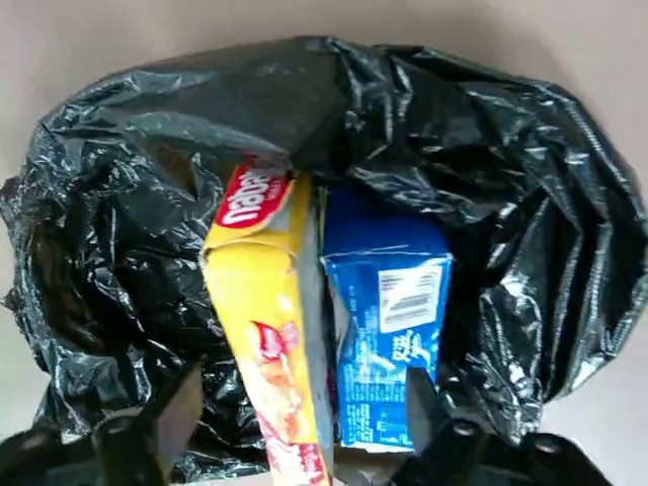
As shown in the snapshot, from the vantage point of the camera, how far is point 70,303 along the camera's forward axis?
23.5cm

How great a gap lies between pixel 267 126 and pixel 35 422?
0.290 meters

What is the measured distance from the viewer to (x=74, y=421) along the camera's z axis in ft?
0.891

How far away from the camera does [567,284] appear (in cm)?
17.6

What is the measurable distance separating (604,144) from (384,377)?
0.146 meters

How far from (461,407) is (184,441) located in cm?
16.8

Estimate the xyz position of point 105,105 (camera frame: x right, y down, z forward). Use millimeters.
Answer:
(-91, -59, 161)

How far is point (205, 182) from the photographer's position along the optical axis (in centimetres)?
19.4

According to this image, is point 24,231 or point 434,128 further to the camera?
point 24,231

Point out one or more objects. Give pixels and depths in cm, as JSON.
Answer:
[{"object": "black bag", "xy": [506, 172], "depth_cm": 15.5}, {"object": "blue pack", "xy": [391, 324], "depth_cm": 17.9}, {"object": "yellow pack", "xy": [264, 344], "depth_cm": 14.6}]

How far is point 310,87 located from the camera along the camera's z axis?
128 millimetres

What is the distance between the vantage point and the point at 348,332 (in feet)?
0.609

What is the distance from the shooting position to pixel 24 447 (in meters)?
0.091

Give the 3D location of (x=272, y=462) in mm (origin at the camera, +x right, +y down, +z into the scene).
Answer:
(-29, 117, 214)

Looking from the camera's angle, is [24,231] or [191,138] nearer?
[191,138]

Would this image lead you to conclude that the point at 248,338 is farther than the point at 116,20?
No

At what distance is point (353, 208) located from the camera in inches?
7.00

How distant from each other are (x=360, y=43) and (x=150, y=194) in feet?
0.438
